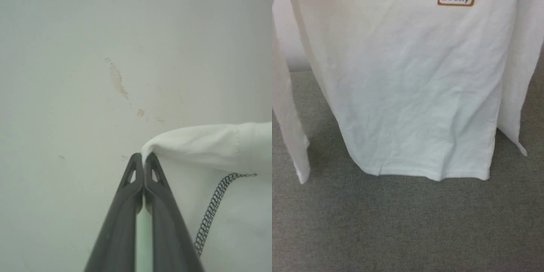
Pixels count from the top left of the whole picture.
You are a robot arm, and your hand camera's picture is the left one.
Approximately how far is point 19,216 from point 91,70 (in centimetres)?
31.5

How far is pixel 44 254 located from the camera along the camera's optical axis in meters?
0.38

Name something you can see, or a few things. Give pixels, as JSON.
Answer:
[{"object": "pale wall", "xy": [22, 94]}, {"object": "garment", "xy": [248, 211]}]

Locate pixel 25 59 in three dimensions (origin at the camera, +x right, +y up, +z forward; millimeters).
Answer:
(-127, 89, 216)

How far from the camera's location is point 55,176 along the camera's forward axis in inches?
14.00

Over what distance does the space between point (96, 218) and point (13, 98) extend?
27.3 centimetres

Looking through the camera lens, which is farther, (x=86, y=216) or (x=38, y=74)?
(x=86, y=216)

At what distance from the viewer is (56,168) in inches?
13.86

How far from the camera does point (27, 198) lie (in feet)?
1.18

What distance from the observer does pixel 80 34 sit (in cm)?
22.5

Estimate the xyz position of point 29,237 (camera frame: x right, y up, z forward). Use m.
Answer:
(-0.206, -0.197, 0.372)

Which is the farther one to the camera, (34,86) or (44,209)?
(44,209)

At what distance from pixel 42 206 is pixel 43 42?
29.3cm

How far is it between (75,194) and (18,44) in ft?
0.88

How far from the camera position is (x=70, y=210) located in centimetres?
37.3

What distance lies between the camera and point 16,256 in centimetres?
37.4

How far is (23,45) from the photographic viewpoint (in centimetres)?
21.6
